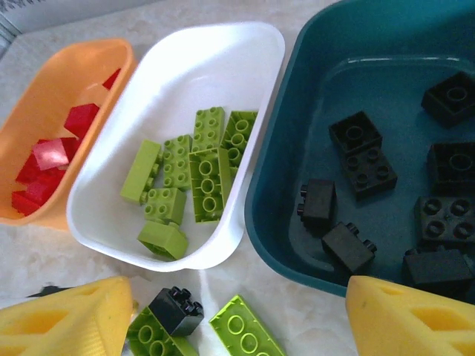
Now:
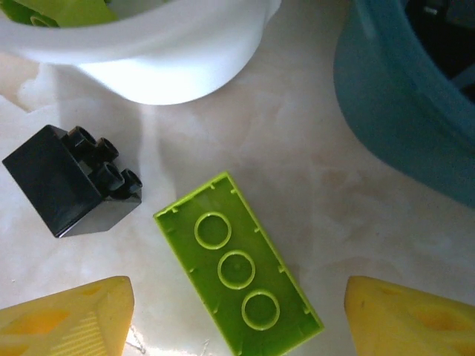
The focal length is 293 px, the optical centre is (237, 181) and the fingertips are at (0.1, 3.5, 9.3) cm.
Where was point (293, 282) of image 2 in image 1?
[275, 345]
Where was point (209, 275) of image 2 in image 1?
[237, 348]
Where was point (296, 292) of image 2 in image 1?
[277, 351]
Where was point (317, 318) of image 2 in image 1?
out of view
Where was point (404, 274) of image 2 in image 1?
[338, 335]
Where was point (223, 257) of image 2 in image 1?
[242, 337]
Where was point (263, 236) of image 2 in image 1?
[258, 323]
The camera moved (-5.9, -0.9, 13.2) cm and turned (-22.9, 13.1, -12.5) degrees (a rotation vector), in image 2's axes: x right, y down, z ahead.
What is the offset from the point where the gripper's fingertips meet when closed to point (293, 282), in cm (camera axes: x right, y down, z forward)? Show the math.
Match in image 1: (275, 345)
Lens distortion: small
Corrected for the turn = (275, 345) rotated by (22.9, -13.1, 12.5) degrees = (187, 211)
Disparity in x = 187 - 293 = -106 px
Pixels from centre = 187 - 237 = -50 px
Depth = (focal length * move right - pixels from centre * move ahead) / disparity = (293 * (-5.9) - (-50) * 13.2) / (-106) = (-1728.7 - (-660)) / (-106) = -1068.7 / (-106) = 10.1 cm
Right of the camera = (x - centre x) * depth / focal length = (293 - 237) * 10.1 / 293 = 1.9 cm
Down from the camera = (y - centre y) * depth / focal length = (282 - 181) * 10.1 / 293 = 3.5 cm
From the fingertips = (right, down, depth) - fingertips = (1.9, 3.5, 10.1) - (0.1, 3.5, 9.3) = (1.8, 0.0, 0.8) cm
Would the fingertips close on that exact spot? maybe
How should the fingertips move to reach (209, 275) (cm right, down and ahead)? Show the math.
Match in image 1: (237, 348)
Lens distortion: small
Corrected for the turn = (237, 348) rotated by (22.9, -13.1, 12.5) degrees = (152, 209)
Disparity in y = 209 - 275 = -66 px
Pixels from centre = 209 - 181 = 28 px
Depth = (focal length * move down - pixels from centre * move ahead) / disparity = (293 * (-0.9) - 28 * 13.2) / (-66) = (-263.7 - 369.6) / (-66) = -633.3 / (-66) = 9.6 cm
Right of the camera = (x - centre x) * depth / focal length = (209 - 237) * 9.6 / 293 = -0.9 cm
Down from the camera = (y - centre y) * depth / focal length = (275 - 181) * 9.6 / 293 = 3.1 cm
From the fingertips = (right, down, depth) - fingertips = (-0.9, 3.1, 9.6) - (0.1, 3.5, 9.3) = (-1.0, -0.4, 0.3) cm
Would the fingertips close on that exact spot? yes
